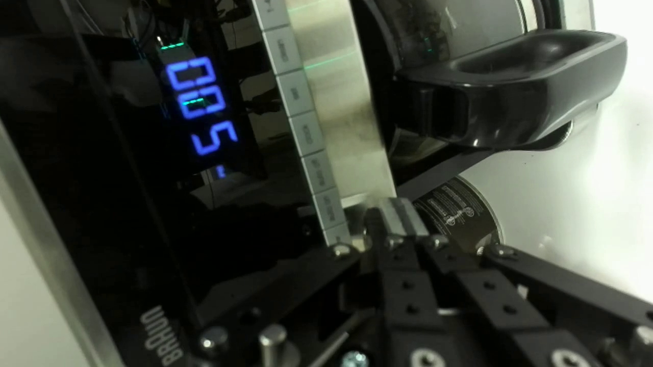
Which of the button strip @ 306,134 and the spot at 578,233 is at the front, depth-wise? button strip @ 306,134
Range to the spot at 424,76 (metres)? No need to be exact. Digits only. 0.18
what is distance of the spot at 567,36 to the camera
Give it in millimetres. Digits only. 220
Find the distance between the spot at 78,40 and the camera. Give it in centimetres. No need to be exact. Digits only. 11
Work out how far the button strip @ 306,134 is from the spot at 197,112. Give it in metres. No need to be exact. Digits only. 0.04
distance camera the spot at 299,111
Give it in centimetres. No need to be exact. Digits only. 14
